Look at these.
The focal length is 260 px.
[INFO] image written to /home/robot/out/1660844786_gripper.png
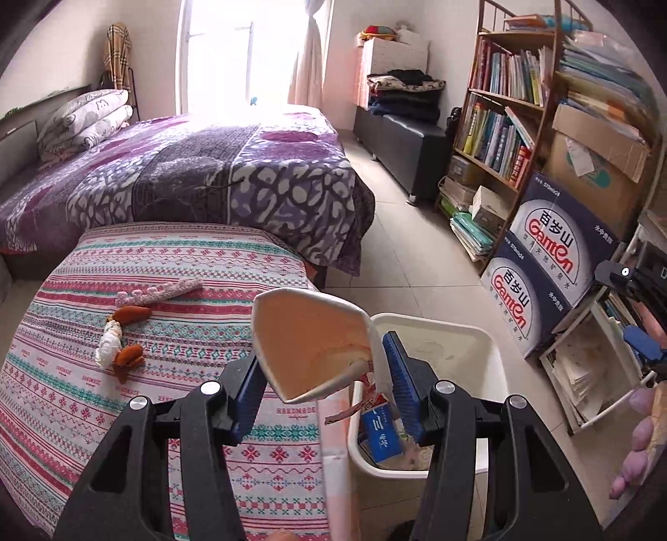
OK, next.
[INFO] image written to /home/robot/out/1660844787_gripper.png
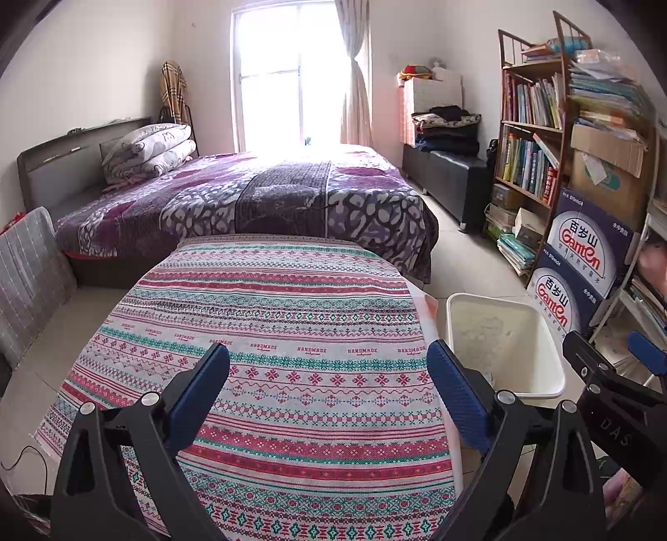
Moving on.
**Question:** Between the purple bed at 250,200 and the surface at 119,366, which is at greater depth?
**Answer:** the purple bed at 250,200

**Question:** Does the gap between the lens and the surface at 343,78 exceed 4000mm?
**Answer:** no

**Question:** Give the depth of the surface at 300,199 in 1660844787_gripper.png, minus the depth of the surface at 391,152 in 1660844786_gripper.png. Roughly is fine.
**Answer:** -695mm

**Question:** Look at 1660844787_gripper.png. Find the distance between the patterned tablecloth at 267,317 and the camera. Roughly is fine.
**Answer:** 409mm

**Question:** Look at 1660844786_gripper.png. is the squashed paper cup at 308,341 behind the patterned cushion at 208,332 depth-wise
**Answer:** no

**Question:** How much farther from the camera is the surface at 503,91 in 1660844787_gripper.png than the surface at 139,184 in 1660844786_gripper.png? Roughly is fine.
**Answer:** 332mm

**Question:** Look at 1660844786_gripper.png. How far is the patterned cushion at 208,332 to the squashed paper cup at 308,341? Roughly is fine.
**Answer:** 256mm

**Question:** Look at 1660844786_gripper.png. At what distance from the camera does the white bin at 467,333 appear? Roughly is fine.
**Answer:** 353mm

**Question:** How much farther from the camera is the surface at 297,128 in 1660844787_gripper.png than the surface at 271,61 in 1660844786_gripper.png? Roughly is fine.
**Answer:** 661mm

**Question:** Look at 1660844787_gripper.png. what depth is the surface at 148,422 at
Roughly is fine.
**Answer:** 51mm

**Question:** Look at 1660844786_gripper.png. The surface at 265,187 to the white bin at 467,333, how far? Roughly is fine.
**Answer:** 472mm

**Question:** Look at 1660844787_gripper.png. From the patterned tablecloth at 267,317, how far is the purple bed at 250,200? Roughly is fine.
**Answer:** 414mm

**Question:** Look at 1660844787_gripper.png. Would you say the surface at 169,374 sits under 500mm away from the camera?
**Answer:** yes

